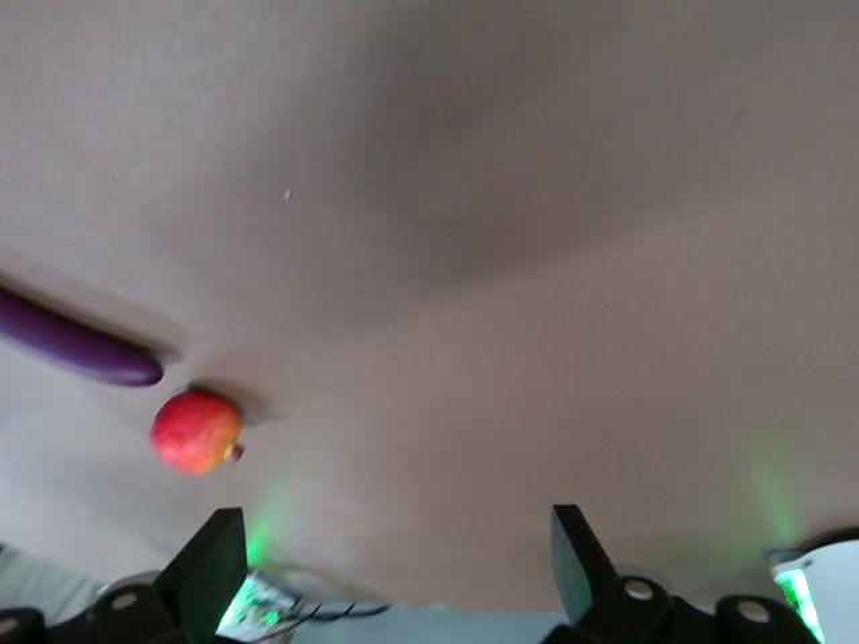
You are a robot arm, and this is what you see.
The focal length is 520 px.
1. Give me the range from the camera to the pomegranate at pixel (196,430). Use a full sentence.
Looking through the camera, the pomegranate at pixel (196,430) is about 47.9 centimeters away.
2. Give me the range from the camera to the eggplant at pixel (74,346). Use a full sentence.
Looking through the camera, the eggplant at pixel (74,346) is about 44.2 centimeters away.
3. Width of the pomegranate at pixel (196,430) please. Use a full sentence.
The real width of the pomegranate at pixel (196,430) is roughly 8.0 centimeters.
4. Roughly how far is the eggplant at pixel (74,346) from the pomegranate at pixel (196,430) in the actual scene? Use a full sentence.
The distance of the eggplant at pixel (74,346) from the pomegranate at pixel (196,430) is about 12.4 centimeters.
